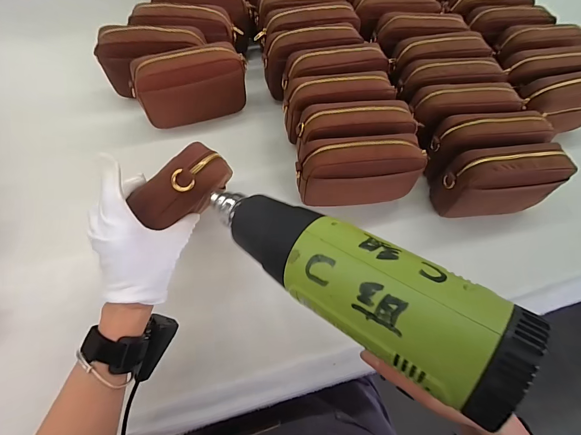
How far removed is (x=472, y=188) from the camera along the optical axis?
47.5 cm

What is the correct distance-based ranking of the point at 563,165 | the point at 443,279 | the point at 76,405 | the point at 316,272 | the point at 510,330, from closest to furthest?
the point at 510,330, the point at 443,279, the point at 316,272, the point at 76,405, the point at 563,165

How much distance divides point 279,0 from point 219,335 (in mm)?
616

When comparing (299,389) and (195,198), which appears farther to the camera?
(299,389)

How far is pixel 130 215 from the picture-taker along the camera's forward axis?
1.048 ft

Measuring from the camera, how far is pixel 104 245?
1.029ft

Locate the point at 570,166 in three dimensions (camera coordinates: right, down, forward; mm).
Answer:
(409, -75, 460)

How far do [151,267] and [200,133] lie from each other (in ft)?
1.237

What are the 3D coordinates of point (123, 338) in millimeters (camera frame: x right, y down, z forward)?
(-168, 122, 318)

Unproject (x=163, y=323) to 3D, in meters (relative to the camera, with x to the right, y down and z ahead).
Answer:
(-0.151, 0.126, 0.372)

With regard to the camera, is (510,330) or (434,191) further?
(434,191)

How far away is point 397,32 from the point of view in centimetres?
60.0

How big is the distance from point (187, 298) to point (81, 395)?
15.8 cm

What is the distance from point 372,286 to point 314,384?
27.4 cm

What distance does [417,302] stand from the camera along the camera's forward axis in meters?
0.181

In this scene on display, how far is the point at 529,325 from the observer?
0.162 m

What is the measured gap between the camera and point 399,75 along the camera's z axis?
1.951 feet

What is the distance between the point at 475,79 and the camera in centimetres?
53.4

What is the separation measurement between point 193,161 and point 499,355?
1.027 ft

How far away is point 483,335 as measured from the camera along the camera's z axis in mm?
161

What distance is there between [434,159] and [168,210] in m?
0.430

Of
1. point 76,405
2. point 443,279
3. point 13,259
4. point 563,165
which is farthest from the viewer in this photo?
point 13,259

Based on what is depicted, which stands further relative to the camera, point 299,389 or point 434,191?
point 434,191
